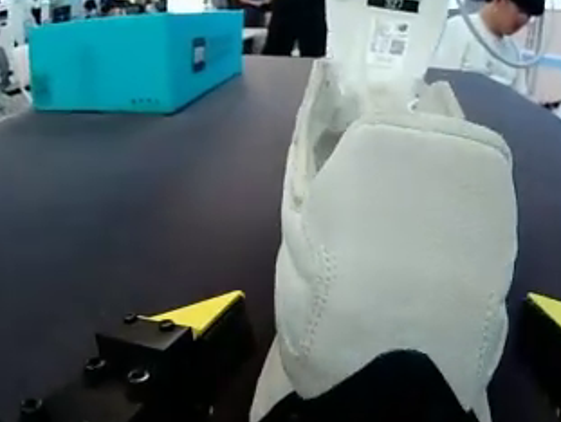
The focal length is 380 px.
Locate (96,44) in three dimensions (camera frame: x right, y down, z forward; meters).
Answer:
(-0.286, -0.222, 0.478)

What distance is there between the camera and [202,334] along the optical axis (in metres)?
0.083

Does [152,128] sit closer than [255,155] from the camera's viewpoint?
No

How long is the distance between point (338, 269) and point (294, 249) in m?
0.018

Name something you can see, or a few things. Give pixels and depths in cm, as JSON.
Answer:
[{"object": "tongue", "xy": [386, 20], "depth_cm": 20.0}]

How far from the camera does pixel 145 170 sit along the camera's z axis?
0.349 m

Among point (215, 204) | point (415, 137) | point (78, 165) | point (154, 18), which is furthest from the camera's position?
point (154, 18)

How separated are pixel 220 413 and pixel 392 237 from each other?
116mm

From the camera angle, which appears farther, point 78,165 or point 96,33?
point 96,33

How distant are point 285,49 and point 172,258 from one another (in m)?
2.203

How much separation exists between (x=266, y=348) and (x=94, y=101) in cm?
50.4

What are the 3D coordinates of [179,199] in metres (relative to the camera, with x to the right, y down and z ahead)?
(-0.082, -0.007, 0.302)

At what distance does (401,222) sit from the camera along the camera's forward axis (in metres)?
0.074

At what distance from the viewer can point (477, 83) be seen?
787 mm

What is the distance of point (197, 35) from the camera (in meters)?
0.543

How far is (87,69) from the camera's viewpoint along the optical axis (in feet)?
1.643

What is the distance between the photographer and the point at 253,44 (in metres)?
2.244

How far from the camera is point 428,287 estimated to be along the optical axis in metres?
0.073
